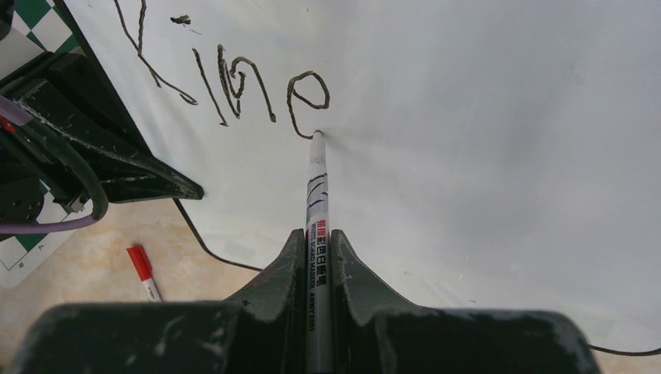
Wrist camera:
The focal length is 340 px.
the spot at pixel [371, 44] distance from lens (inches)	5.8
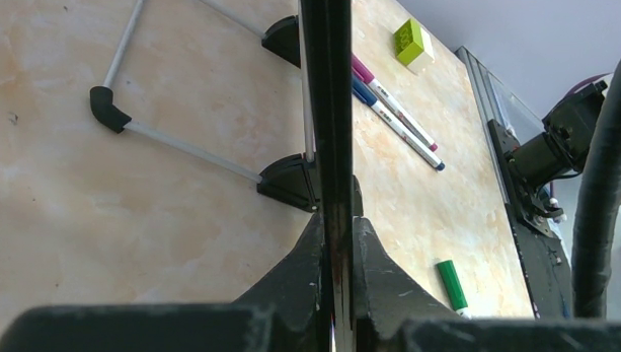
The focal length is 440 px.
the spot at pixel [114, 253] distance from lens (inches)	7.8
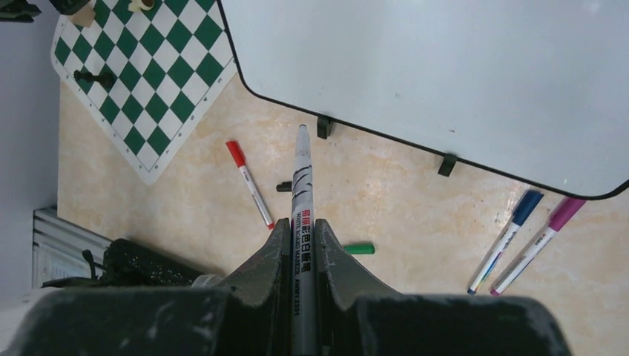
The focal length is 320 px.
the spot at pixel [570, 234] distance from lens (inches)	13.6
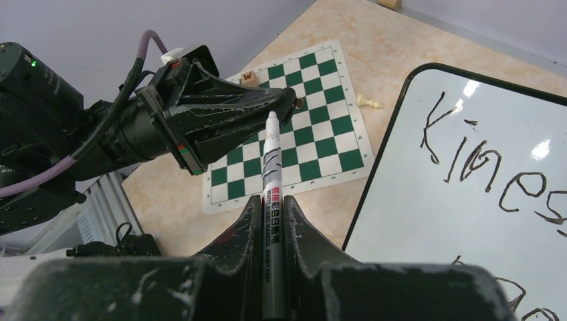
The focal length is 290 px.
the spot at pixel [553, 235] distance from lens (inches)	9.2
